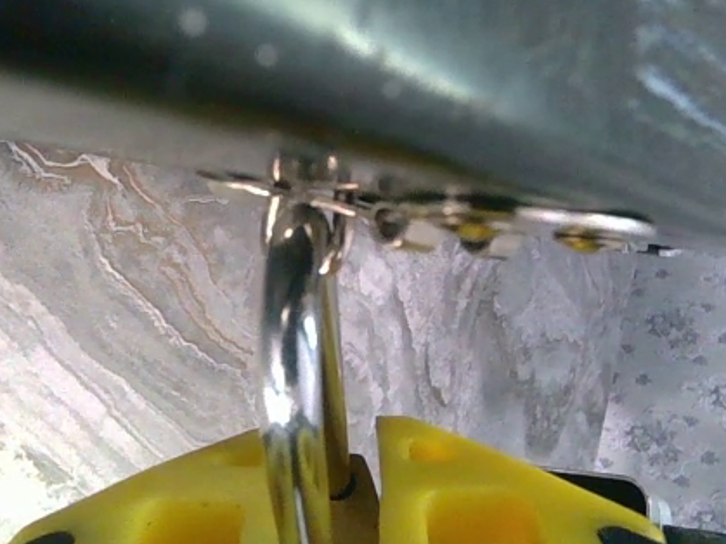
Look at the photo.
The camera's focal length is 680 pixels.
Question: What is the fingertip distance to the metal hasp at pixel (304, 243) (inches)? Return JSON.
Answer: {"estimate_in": 1.8}

